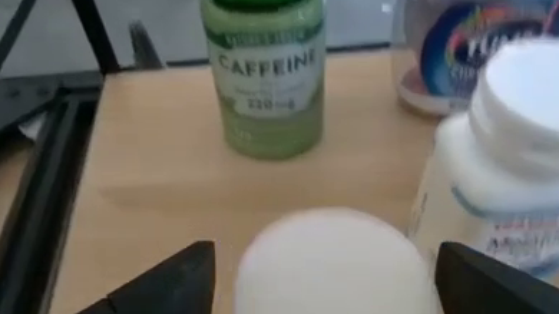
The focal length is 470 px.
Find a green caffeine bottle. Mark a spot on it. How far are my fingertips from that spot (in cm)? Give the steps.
Where the fingertips would meet: at (325, 270), depth ~ 11.0 cm
Green caffeine bottle: at (263, 33), depth ~ 15.9 cm
Forward = object depth - fingertip depth = 15.9 - 11.0 = 4.9 cm
Right of the fingertips ~ -1.7 cm
Down from the fingertips ~ -7.2 cm
Total distance = sqrt(forward**2 + right**2 + down**2) = sqrt(4.9**2 + (-1.7)**2 + (-7.2)**2) = 8.9 cm
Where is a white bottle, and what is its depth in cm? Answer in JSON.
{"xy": [536, 155], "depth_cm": 11.2}
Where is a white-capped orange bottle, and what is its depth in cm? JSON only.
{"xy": [334, 303], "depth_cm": 10.1}
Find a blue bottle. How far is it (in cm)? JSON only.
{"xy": [490, 13], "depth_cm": 18.0}
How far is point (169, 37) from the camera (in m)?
1.880
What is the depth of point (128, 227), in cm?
19.5
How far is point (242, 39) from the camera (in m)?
0.161
